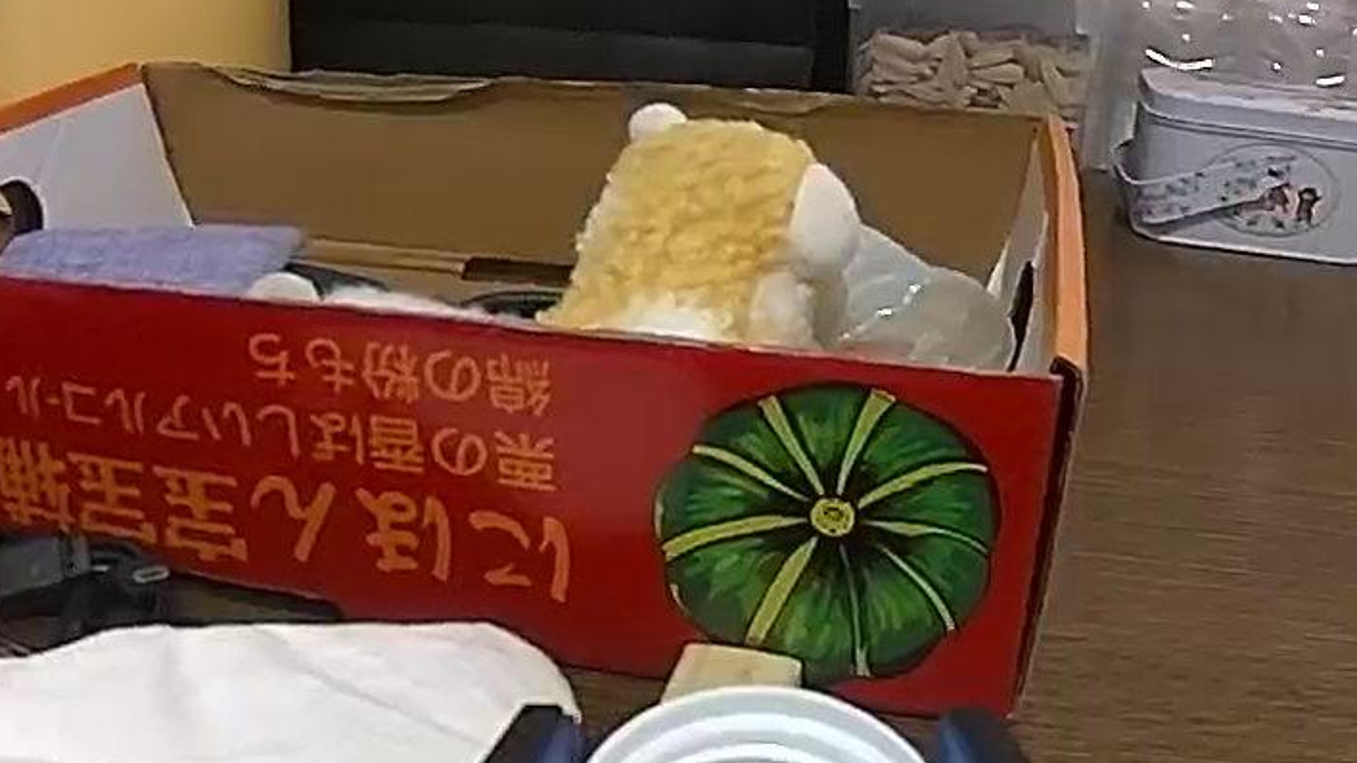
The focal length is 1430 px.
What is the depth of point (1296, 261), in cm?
57.1
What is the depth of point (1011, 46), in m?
0.57
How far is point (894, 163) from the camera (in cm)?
45.0
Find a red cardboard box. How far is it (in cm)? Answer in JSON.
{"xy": [612, 495], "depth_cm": 25.2}
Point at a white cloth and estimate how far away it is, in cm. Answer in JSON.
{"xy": [184, 739], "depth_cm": 20.0}
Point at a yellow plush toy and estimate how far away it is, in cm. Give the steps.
Location: (717, 227)
Edges: (596, 202), (837, 290)
Size in pixels = √((837 - 596)² + (290 - 202)²) = 257 px
Real size ≈ 5.3 cm
Depth = focal length · real size / size in pixels = 1430 · 5.3 / 257 = 29.5 cm
